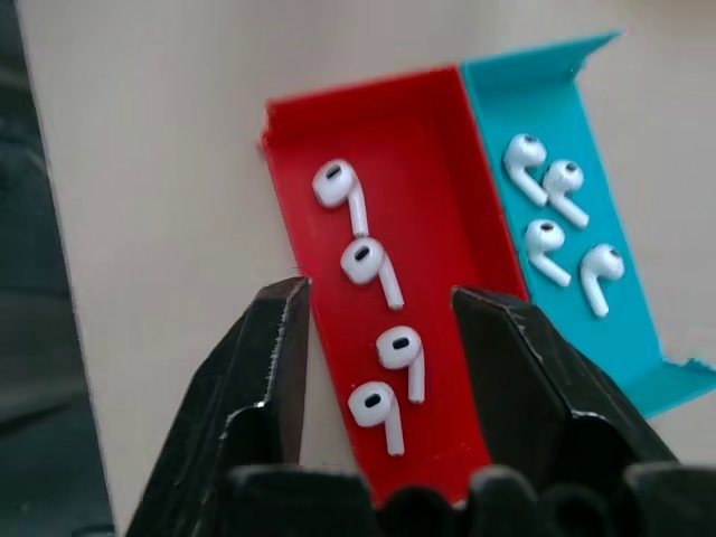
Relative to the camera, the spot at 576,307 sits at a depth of 197 millimetres.
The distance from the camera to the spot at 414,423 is 179 millimetres.
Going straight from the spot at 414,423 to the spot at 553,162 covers 128 millimetres.
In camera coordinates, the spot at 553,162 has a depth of 196 millimetres.
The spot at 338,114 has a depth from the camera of 172 millimetres.
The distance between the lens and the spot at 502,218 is 167 millimetres.
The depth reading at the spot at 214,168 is 177 millimetres.
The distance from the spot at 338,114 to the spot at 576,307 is 133 millimetres.
